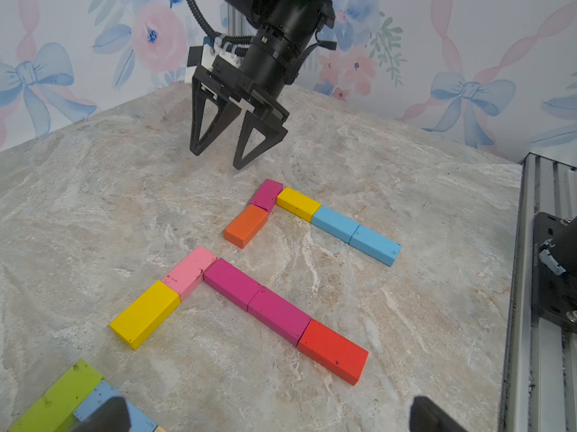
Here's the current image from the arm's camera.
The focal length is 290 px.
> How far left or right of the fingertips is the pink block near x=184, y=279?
9.1 cm to the left.
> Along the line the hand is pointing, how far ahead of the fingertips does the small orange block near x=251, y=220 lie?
28.6 cm.
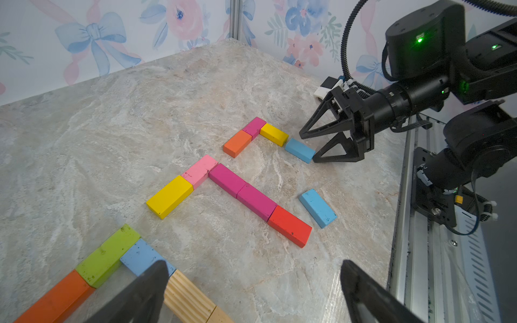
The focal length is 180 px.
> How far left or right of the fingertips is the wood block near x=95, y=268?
17.7 cm to the left.
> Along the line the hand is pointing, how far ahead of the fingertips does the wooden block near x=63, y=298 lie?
4.3 cm.
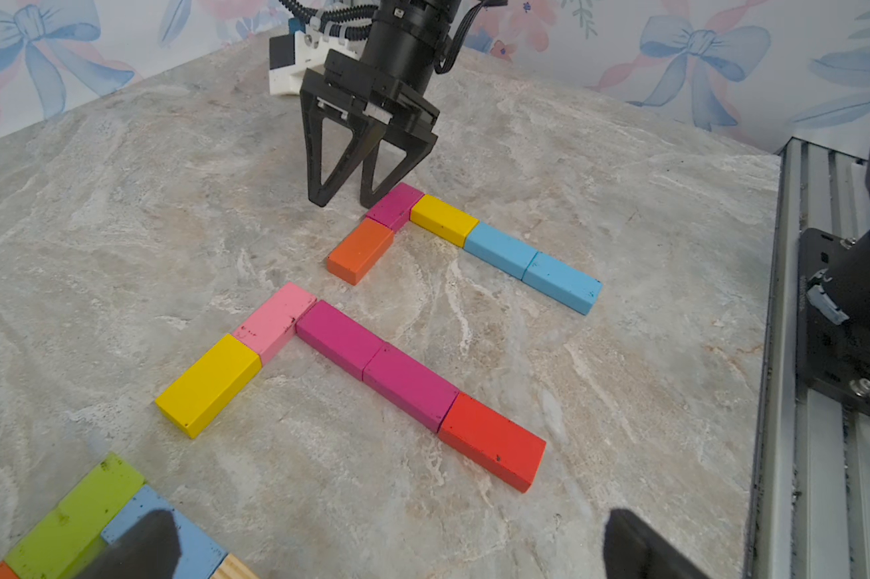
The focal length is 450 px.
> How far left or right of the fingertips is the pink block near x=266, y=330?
8.9 cm to the left.
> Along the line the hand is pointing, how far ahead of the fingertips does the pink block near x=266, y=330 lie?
20.1 cm.
